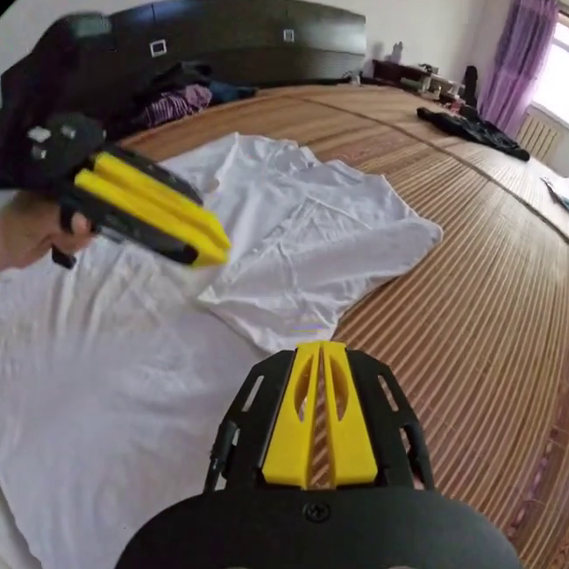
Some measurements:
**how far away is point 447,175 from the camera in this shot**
Somewhere near 54.4 centimetres.

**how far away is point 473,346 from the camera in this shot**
Somewhere near 26.6 centimetres.

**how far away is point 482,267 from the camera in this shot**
Somewhere near 34.9 centimetres.

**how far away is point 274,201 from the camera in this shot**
Somewhere near 45.4 centimetres.

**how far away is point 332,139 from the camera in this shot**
Somewhere near 65.0 centimetres.

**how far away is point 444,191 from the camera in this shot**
Somewhere near 49.4 centimetres.

